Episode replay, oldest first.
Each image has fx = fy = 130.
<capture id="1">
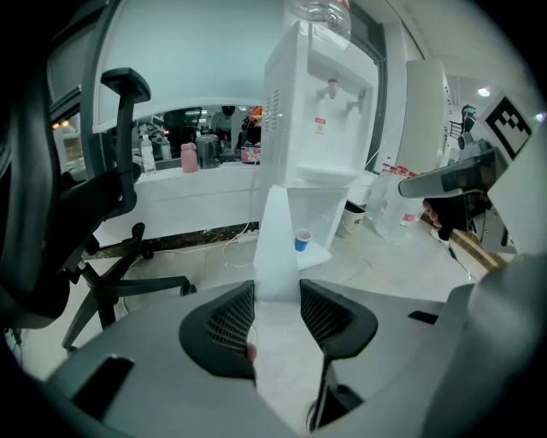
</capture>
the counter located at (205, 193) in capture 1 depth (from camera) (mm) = 535
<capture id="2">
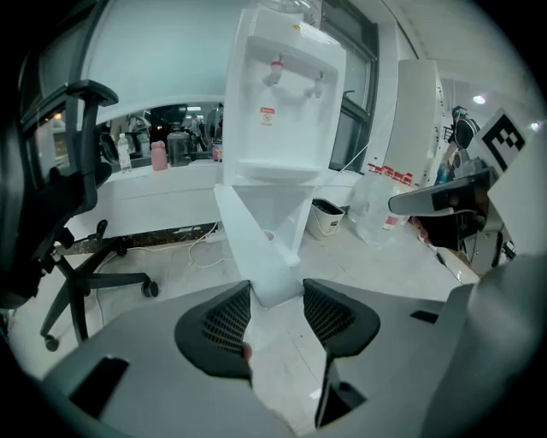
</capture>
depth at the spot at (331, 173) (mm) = 912
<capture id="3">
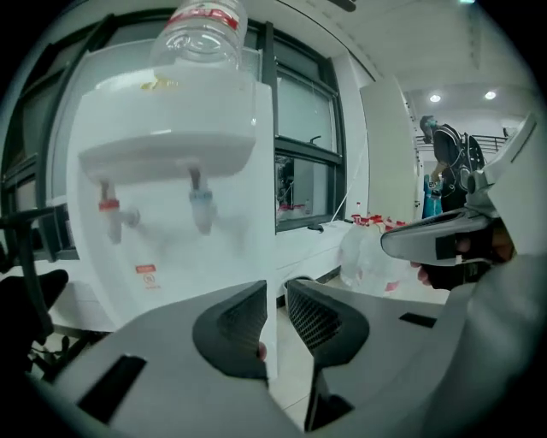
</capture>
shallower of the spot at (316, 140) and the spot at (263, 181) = spot at (263, 181)
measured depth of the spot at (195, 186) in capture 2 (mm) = 521
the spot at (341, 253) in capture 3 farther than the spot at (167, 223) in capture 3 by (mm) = 771
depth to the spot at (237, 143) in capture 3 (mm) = 140
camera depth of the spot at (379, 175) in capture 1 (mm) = 915
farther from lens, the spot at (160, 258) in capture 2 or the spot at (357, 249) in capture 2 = spot at (357, 249) in capture 2
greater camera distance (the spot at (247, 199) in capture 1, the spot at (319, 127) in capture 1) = spot at (247, 199) in capture 1
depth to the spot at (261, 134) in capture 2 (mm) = 272
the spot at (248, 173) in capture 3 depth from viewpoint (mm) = 168
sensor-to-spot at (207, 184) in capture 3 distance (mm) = 158
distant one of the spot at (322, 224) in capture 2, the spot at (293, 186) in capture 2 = spot at (322, 224) in capture 2
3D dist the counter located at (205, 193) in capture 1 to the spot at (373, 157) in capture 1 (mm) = 1752
